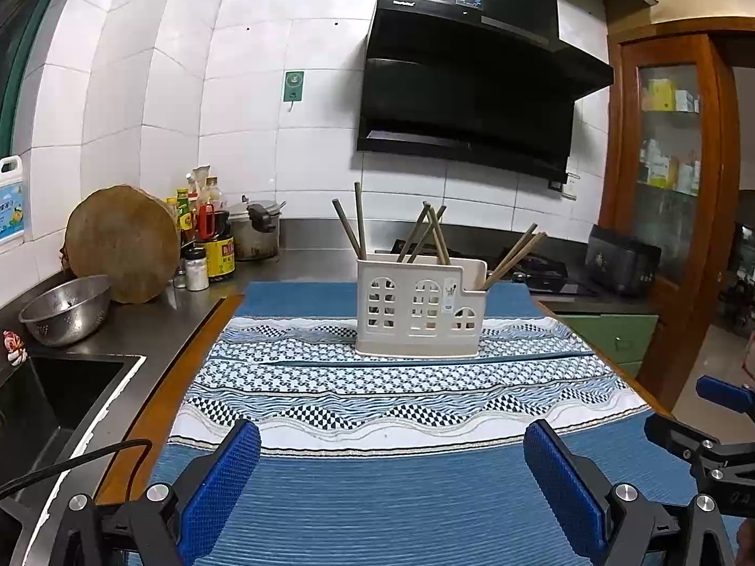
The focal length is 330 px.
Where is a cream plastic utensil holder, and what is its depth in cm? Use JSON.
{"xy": [425, 308], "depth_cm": 46.6}
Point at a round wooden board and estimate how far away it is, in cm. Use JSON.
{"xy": [122, 233], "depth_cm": 57.0}
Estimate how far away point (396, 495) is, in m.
0.281
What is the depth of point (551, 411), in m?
0.400
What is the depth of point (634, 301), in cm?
103.5
